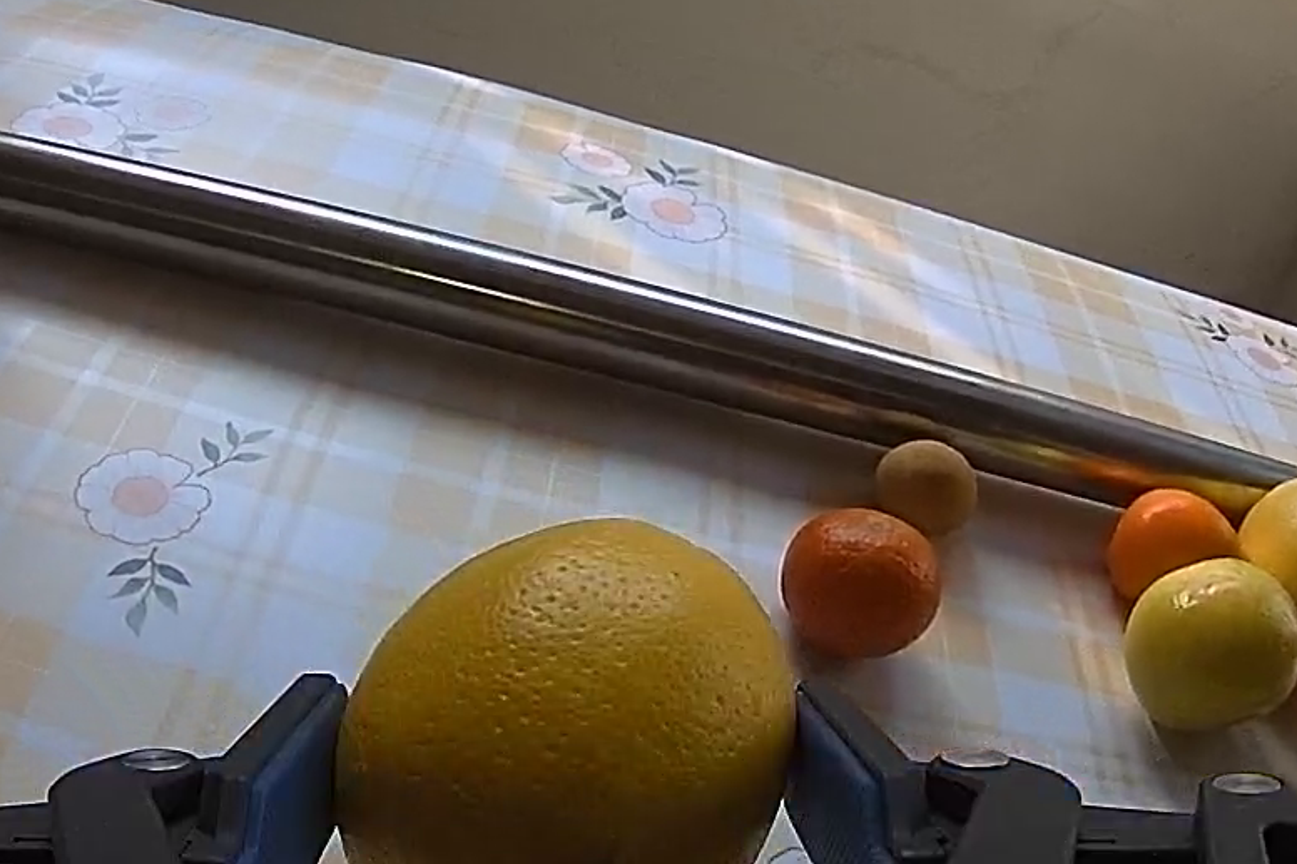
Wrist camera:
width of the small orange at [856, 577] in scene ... 0.038 m.
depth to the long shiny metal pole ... 0.335 m.
